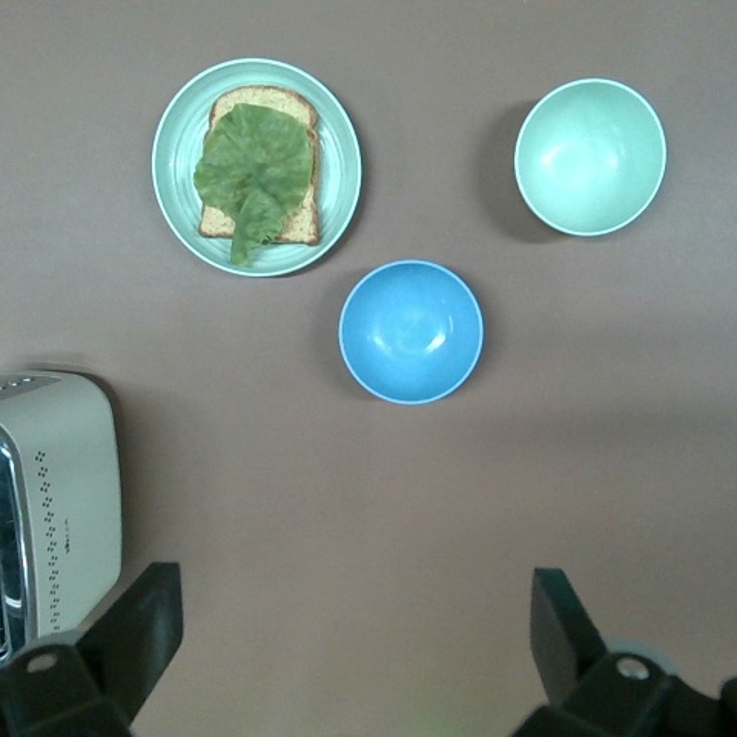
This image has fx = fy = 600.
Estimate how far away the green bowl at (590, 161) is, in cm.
52.3
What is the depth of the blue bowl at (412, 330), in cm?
57.1
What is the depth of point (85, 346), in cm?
61.7
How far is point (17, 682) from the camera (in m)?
0.100
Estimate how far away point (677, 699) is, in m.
0.101
